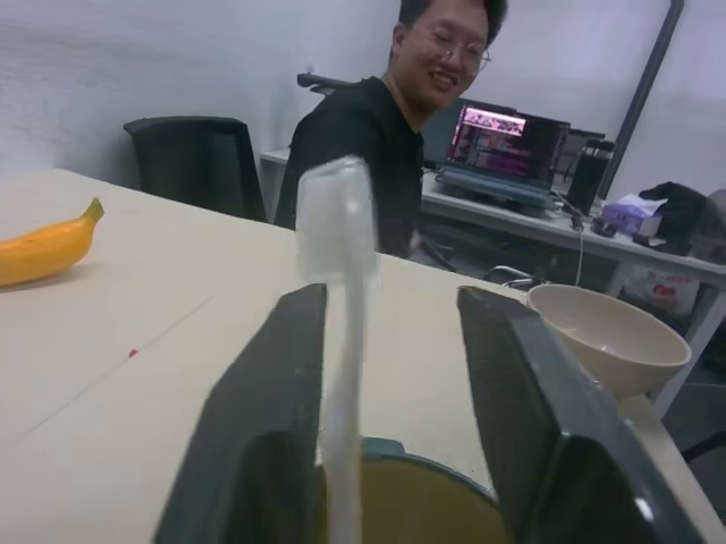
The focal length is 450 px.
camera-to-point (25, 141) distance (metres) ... 0.702
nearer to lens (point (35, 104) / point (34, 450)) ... point (34, 450)
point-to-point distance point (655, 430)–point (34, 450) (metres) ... 0.436
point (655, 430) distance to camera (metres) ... 0.361
